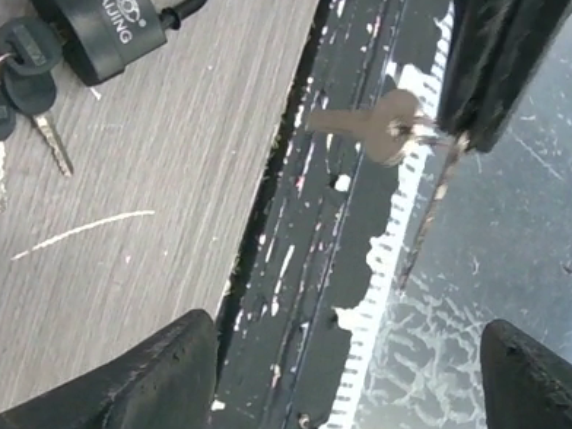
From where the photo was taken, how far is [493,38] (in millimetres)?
117

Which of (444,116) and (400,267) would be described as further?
(400,267)

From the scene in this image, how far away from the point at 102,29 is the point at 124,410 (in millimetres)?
275

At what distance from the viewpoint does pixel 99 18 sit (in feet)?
1.081

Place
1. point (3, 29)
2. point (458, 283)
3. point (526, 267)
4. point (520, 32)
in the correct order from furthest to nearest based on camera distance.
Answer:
point (526, 267) > point (458, 283) > point (3, 29) > point (520, 32)

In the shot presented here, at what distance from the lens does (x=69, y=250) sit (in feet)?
1.173

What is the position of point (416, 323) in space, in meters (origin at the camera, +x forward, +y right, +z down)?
(0.513, 0.109, 0.091)

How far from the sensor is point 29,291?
1.140ft

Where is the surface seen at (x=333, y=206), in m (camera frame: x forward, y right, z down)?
(0.455, 0.035, -0.005)

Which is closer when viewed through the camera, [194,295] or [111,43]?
[111,43]

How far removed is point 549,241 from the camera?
24.21 inches

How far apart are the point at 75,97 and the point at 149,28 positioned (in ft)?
0.177

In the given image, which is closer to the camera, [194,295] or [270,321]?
[194,295]

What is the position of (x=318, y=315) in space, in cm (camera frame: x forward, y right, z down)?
(45.5, 2.5, 7.4)

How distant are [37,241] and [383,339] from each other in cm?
26.7

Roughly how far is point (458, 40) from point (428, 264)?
0.411m

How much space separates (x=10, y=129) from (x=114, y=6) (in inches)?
3.16

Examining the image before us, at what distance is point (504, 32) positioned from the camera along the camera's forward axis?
11.6 centimetres

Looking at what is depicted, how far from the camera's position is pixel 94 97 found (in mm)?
359

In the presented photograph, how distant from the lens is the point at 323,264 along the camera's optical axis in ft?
1.494

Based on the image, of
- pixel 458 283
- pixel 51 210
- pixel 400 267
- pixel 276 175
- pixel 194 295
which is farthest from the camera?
pixel 458 283

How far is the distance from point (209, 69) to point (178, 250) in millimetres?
111

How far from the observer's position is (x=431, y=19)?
1.622 ft
